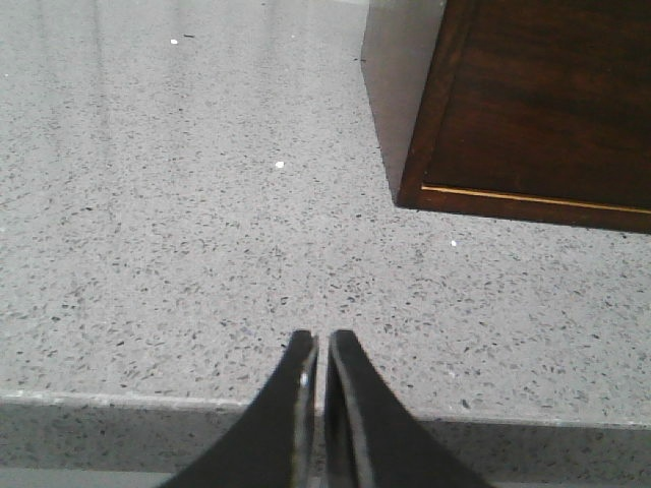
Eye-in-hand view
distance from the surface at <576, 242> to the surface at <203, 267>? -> 18.3 cm
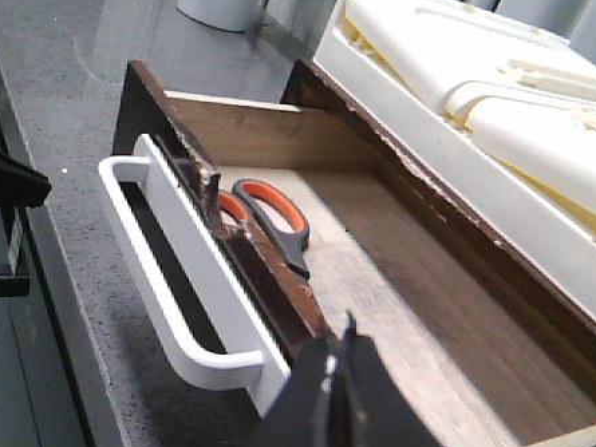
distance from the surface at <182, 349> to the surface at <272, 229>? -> 16.4 cm
